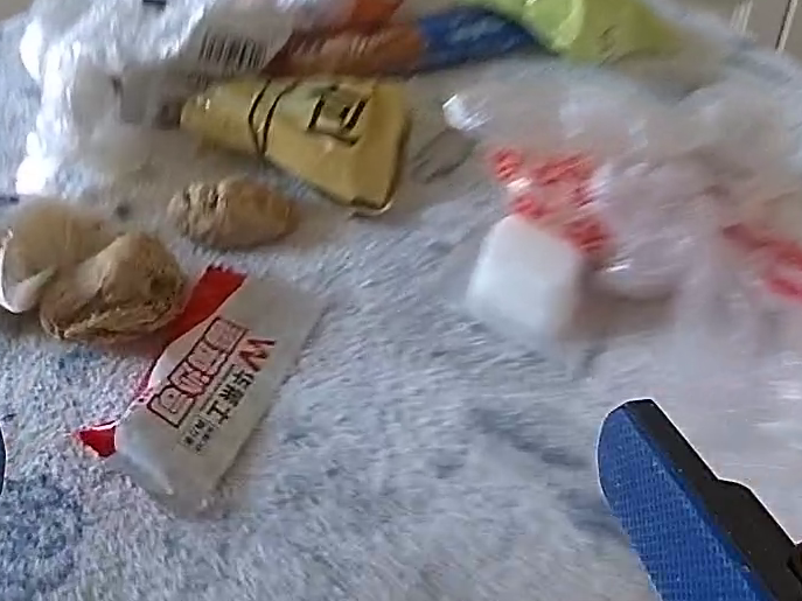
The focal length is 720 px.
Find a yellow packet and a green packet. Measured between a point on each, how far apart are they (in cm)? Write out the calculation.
Yellow packet: at (334, 131), depth ≈ 22.4 cm
Green packet: at (587, 20), depth ≈ 23.8 cm
Difference across the image ≈ 10.2 cm
Depth difference = 23.8 - 22.4 = 1.4 cm
Straight-line distance = √(difference across the image² + depth difference²) = √(10.2² + 1.4²) = 10.3 cm
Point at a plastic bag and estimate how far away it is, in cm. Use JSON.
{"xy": [691, 204], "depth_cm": 15.7}
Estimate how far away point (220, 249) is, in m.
0.223
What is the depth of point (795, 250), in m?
0.154
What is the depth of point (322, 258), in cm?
21.6
